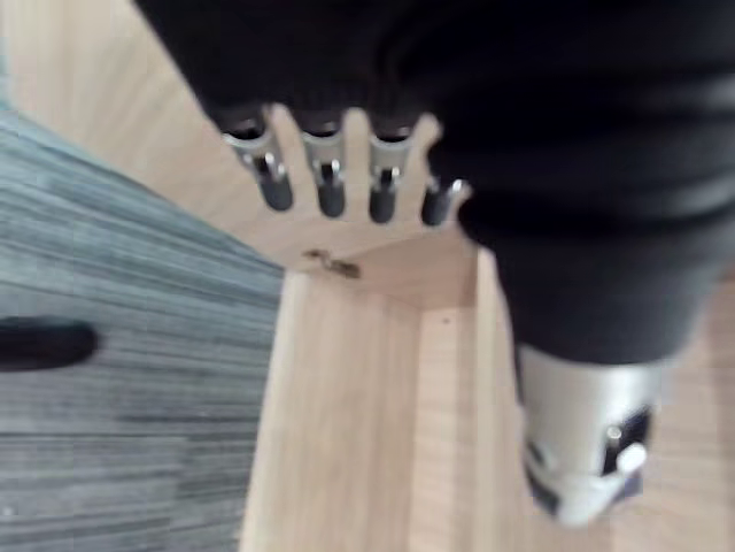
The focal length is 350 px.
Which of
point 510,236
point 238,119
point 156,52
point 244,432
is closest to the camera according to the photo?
point 510,236

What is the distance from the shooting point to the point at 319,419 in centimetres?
63.9

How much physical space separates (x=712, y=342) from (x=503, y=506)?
1.271 ft

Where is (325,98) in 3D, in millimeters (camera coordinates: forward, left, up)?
(72, 10, 38)

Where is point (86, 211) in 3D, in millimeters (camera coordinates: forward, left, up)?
(503, 418, 106)

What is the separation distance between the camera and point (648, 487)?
479mm

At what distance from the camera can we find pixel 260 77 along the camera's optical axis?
0.07m

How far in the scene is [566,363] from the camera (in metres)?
0.06

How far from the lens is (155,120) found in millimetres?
352

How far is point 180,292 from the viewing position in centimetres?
57.4

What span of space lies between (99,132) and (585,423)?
53.0 centimetres

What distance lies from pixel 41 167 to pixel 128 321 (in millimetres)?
238

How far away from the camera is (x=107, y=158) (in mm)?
450

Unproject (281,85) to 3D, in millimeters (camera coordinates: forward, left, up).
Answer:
(72, 19, 41)

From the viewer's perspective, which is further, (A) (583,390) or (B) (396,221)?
(B) (396,221)

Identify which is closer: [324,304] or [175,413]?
[175,413]

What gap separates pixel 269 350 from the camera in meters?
0.66

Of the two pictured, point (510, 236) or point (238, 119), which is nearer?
point (510, 236)

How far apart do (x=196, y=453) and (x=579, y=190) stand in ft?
2.19

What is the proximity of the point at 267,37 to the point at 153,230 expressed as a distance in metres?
0.60

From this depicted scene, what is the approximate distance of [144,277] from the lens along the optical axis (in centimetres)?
54.2

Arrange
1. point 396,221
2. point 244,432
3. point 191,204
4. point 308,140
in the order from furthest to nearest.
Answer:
point 244,432 > point 191,204 > point 396,221 > point 308,140

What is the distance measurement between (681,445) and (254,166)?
0.62 meters
